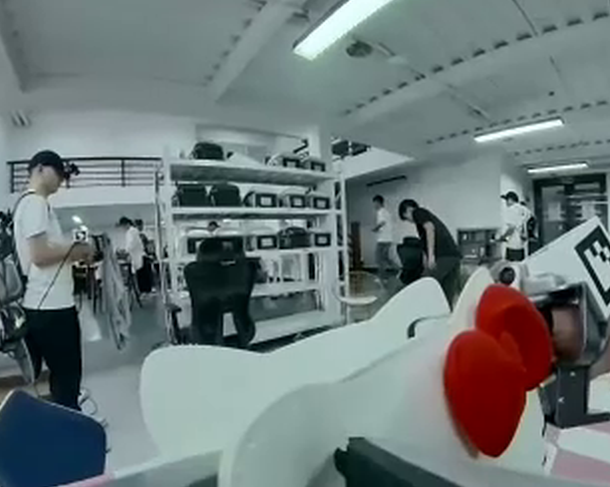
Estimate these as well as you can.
estimated 3D distance, pixel (104, 66) to pixel (329, 36) - 7.1 feet
estimated depth of pixel (104, 66) - 8.3 feet
camera-to-pixel (525, 116) distance - 12.9 feet
pixel (254, 38) z distance from camera - 7.9 feet
